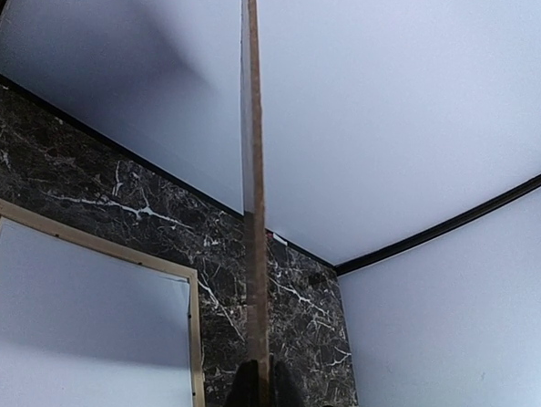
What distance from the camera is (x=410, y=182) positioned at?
74.1 centimetres

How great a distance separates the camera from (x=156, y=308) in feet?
1.422

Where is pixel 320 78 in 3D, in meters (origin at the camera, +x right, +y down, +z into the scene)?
(0.081, -0.201, 0.473)

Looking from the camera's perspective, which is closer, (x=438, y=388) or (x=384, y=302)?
(x=438, y=388)

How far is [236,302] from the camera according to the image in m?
0.590

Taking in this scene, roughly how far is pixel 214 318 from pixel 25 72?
52.9 cm

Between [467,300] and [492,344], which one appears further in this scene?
[467,300]

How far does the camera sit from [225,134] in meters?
0.546

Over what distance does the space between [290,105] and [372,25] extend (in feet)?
0.633

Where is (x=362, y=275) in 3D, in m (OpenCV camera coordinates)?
(0.339, 0.259, 1.088)

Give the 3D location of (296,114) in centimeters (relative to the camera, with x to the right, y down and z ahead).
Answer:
(4.6, -15.5, 53.0)

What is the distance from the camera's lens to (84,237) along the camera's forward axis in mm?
380

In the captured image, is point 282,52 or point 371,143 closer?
point 282,52

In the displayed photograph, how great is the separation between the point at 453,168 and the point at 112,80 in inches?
30.60

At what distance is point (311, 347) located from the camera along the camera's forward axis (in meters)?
0.736

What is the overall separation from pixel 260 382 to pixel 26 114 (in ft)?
1.635

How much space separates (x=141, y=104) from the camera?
0.461m

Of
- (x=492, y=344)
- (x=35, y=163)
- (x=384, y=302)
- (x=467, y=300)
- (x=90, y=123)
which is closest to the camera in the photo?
(x=35, y=163)

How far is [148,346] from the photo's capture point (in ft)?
1.286

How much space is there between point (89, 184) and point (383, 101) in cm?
51.7

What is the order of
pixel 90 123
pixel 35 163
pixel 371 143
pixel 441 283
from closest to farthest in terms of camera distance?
pixel 35 163, pixel 90 123, pixel 371 143, pixel 441 283

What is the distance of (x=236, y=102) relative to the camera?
0.493 m

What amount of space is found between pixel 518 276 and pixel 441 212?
0.340 m
